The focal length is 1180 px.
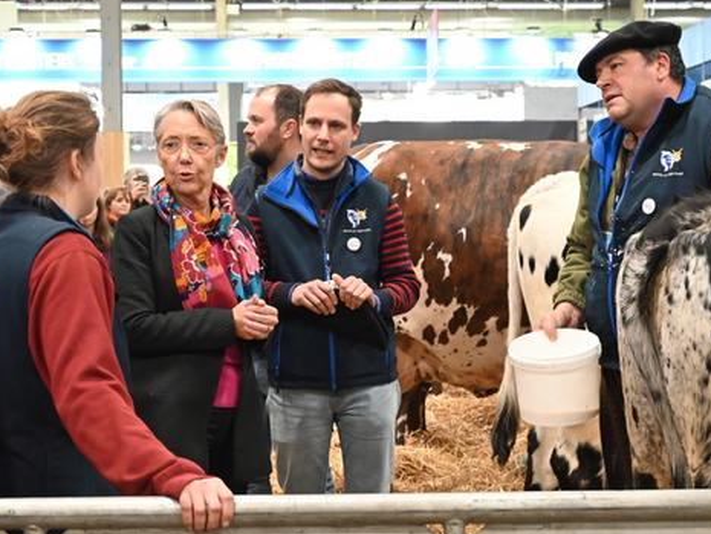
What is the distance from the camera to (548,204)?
4415mm

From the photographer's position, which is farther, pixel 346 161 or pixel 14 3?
pixel 14 3

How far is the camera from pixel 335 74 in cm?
2096

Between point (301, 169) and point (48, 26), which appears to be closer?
point (301, 169)

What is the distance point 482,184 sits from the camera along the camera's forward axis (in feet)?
18.1

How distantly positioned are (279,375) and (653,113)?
120cm

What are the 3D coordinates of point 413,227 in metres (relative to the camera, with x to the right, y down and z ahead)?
(0.28, -0.19, 5.56)

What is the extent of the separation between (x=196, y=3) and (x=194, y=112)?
25205 mm

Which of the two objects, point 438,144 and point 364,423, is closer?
point 364,423

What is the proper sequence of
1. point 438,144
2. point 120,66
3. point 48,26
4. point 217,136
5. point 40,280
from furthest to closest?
point 48,26 > point 120,66 > point 438,144 > point 217,136 > point 40,280

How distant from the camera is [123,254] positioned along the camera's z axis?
280cm

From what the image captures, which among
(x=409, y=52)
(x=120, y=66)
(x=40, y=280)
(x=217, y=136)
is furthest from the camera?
(x=409, y=52)

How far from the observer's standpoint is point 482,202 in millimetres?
5490

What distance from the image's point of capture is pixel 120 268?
2.80 m

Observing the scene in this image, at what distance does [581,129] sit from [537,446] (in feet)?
45.9

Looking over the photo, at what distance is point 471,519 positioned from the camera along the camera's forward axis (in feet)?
5.61

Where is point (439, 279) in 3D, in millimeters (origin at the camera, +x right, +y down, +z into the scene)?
(393, 57, 5478)

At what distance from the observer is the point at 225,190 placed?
2985 mm

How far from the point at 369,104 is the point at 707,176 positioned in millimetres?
19586

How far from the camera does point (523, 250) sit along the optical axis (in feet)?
14.4

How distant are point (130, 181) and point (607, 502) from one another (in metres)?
4.62

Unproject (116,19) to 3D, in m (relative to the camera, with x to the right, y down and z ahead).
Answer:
(-2.35, -2.45, 11.81)

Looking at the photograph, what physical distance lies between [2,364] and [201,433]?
0.77 meters
